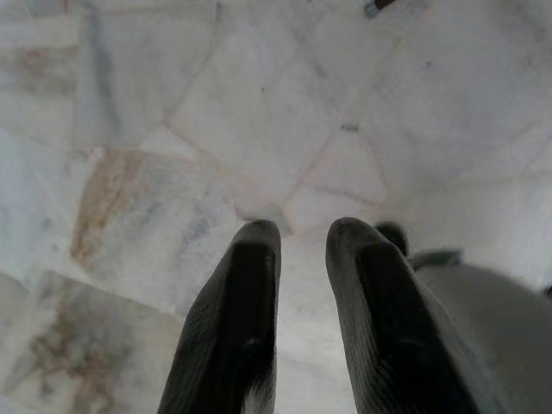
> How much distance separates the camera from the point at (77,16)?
About 88.0 cm.
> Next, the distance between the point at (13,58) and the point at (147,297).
About 71.8 cm.
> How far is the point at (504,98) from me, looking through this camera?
About 62.8 cm.
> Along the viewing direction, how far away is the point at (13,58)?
About 91.4 cm.
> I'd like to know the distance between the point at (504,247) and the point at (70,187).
About 93.4 cm.
